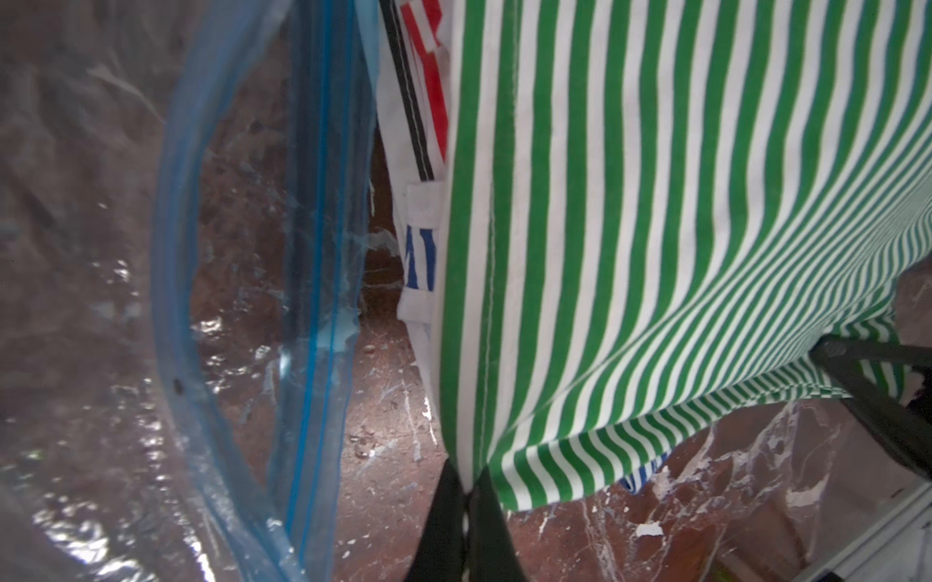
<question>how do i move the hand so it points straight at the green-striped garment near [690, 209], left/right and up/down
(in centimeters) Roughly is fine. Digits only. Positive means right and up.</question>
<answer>(8, 6)</answer>
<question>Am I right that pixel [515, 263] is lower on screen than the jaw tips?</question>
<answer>no</answer>
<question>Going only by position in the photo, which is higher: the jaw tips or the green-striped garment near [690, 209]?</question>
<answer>the green-striped garment near [690, 209]</answer>
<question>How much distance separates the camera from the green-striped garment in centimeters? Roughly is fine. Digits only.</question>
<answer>11</answer>
